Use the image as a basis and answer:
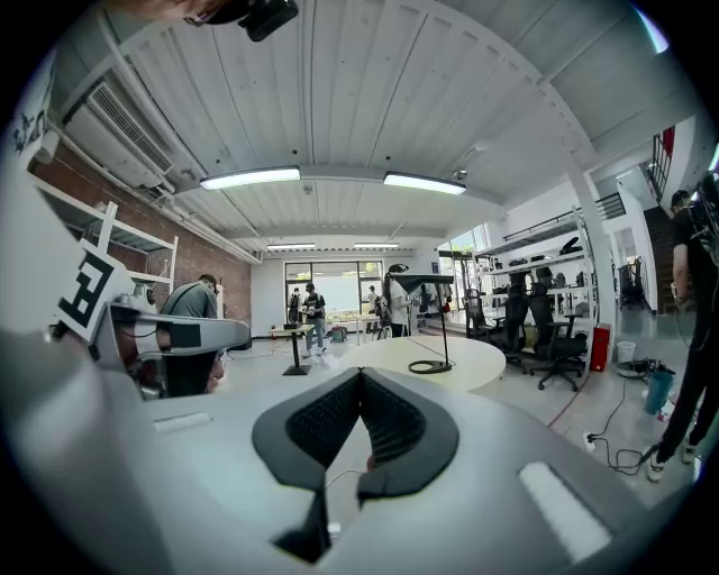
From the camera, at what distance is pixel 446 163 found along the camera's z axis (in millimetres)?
1568

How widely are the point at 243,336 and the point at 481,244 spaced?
6.241 meters

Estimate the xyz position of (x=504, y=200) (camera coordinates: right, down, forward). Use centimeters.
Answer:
(223.7, -134.7, 202.2)

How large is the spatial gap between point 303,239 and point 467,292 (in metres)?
3.385

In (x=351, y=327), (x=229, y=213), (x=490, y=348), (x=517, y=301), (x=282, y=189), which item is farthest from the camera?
(x=351, y=327)

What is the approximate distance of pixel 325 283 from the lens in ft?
14.093

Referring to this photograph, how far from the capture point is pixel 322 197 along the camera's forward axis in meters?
2.211

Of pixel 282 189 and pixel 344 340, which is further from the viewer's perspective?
pixel 344 340

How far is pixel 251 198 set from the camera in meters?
1.984

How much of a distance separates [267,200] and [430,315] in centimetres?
461.2

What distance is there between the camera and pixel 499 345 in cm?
148.9

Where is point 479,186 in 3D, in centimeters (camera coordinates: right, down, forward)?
(165.4, -140.7, 191.8)

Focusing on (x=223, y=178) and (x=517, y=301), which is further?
(x=517, y=301)

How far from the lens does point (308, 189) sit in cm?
198.5

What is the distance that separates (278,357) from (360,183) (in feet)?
9.935

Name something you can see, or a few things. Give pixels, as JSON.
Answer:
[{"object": "lamp", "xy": [442, 326]}]

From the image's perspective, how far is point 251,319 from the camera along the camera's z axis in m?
4.092

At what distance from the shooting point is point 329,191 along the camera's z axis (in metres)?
2.101
